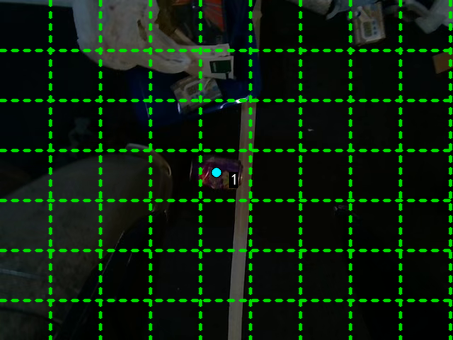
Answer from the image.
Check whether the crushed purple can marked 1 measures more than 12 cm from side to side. No
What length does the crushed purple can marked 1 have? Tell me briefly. I'd say 10.3 cm.
